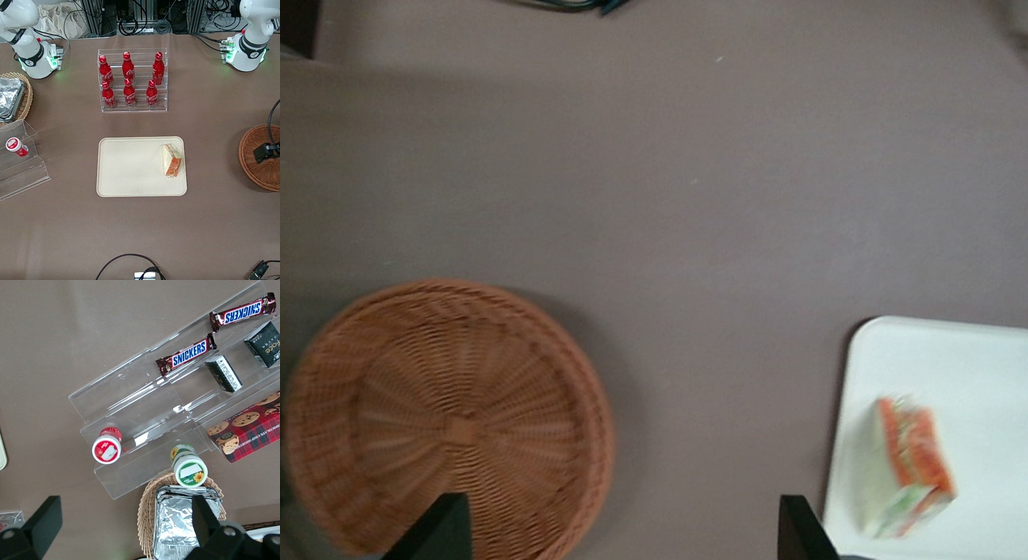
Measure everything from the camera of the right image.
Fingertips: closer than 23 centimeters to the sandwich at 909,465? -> Nope
